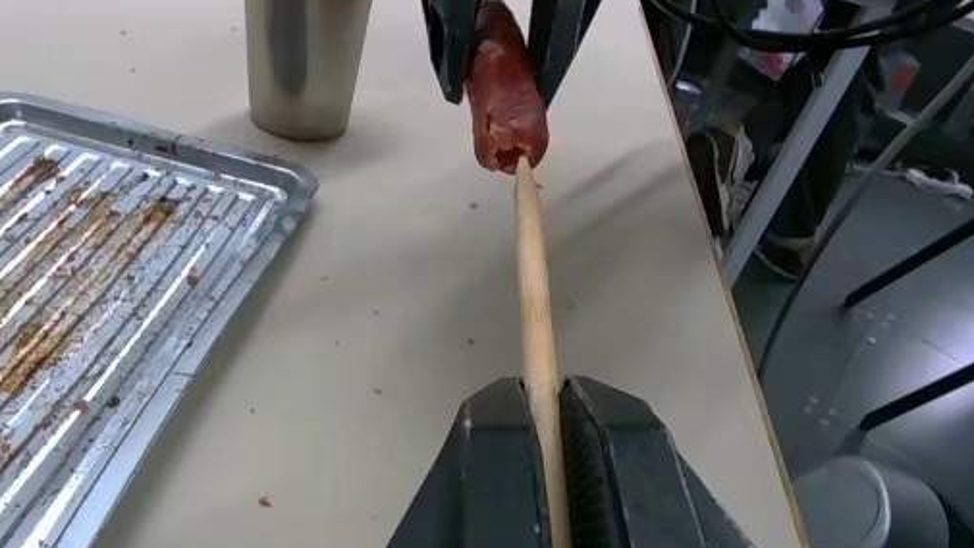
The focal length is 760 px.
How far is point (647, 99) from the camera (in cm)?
47.3
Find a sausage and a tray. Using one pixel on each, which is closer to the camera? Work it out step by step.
Sausage: at (510, 110), depth ≈ 17.2 cm
Tray: at (68, 255), depth ≈ 25.6 cm
Comparison: 17.2 < 25.6
Answer: sausage
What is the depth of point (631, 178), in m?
0.39
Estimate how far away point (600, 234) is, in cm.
34.1
